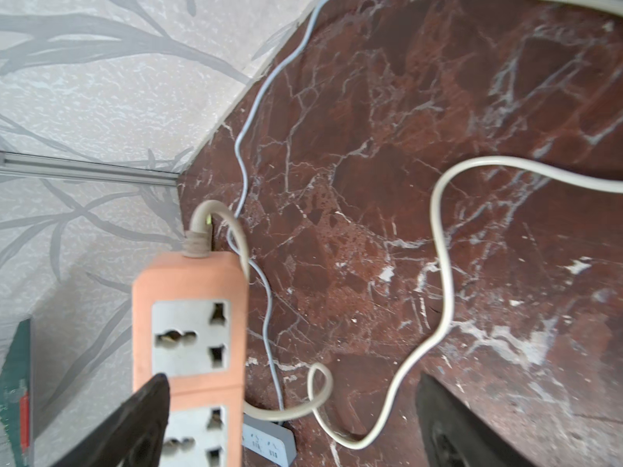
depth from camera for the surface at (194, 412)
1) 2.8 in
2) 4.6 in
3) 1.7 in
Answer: 2
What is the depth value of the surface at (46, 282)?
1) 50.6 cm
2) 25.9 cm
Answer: 1
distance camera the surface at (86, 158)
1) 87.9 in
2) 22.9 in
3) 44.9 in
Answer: 2
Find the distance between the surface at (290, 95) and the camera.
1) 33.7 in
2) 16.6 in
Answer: 2
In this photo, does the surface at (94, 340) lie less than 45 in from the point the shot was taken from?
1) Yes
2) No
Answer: 1
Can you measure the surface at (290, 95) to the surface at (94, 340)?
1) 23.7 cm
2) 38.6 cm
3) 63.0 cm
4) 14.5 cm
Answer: 3
